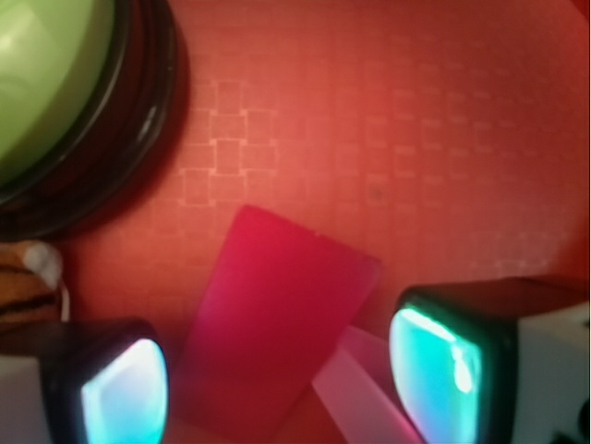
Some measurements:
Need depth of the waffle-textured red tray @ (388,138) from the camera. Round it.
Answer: Roughly 0.09 metres from the viewpoint.
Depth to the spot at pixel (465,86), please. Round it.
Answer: Its depth is about 0.09 metres.
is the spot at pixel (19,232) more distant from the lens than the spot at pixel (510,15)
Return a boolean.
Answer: False
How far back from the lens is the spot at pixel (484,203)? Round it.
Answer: It's roughly 0.09 metres from the lens.
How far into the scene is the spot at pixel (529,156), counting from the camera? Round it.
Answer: Its depth is about 0.09 metres.
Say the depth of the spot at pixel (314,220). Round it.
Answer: The spot at pixel (314,220) sits about 0.08 metres away.
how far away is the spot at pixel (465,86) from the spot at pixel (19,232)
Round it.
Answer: About 0.13 metres apart.
